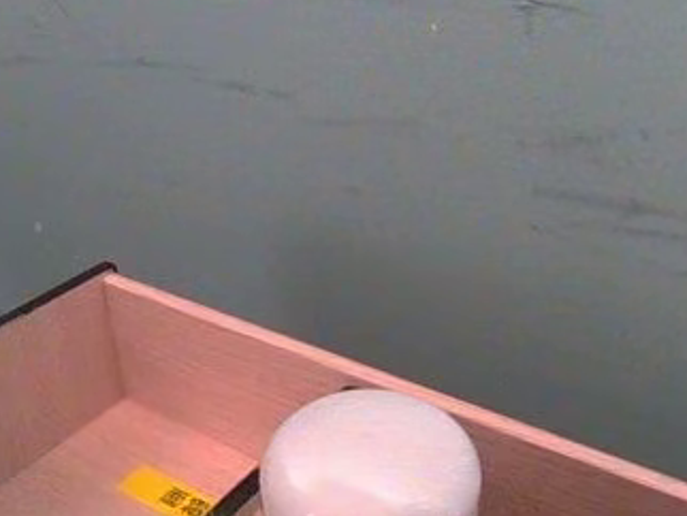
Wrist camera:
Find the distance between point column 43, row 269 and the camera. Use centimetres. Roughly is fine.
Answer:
approx. 48 cm
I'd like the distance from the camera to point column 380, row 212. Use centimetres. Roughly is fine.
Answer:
approx. 34 cm
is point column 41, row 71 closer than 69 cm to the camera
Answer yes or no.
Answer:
yes
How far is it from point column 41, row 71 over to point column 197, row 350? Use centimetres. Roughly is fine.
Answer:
approx. 20 cm
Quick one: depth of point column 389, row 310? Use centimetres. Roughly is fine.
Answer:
approx. 35 cm
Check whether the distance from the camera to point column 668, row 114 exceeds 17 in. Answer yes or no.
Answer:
no
